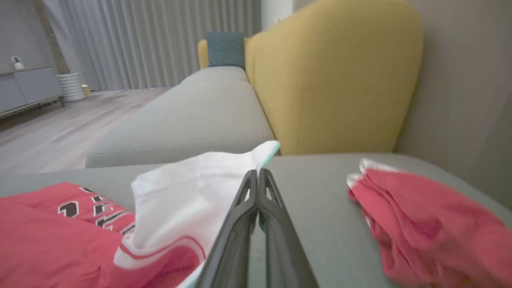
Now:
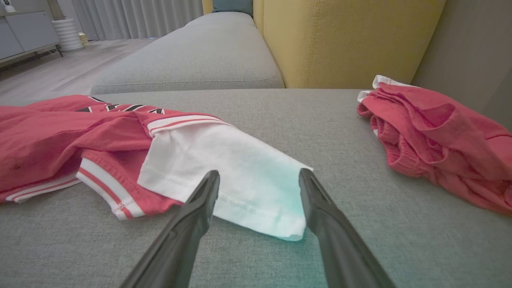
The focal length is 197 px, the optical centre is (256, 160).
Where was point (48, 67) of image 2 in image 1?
[48, 118]
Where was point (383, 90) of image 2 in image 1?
[370, 179]
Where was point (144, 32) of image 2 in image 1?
[145, 83]
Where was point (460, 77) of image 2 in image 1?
[443, 138]
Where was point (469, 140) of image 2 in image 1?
[461, 258]
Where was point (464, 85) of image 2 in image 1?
[449, 145]
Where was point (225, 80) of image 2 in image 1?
[218, 144]
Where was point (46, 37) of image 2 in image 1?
[50, 90]
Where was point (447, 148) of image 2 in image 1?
[440, 263]
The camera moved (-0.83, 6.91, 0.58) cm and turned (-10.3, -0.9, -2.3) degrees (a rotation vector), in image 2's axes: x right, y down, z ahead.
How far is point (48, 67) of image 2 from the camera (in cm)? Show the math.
Match in image 1: (48, 118)
Lens distortion: too large to triangulate
Estimated depth ≈ 193.3 cm
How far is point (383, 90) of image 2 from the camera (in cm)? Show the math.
Match in image 1: (370, 179)
Lens distortion: small
Corrected for the turn = (370, 179) rotated by (10.3, 0.9, 2.3) degrees = (374, 148)
Parallax in y = 148 − 90 = 58 px
Pixels from centre = 148 − 160 = -12 px
Depth = (focal length × move down − pixels from centre × move ahead) ÷ parallax = (197 × 6.91 − (-12) × 0.58) ÷ 58 = (1361.27 − (-6.96)) ÷ 58 = 1368.23 ÷ 58 = 23.6 cm
